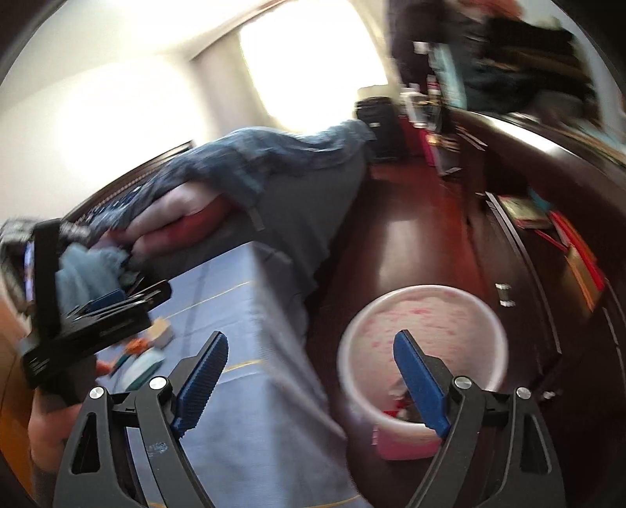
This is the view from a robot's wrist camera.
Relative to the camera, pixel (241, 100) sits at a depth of 8.7ft.
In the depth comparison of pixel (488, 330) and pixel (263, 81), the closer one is pixel (488, 330).
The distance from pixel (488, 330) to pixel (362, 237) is 3.7ft.
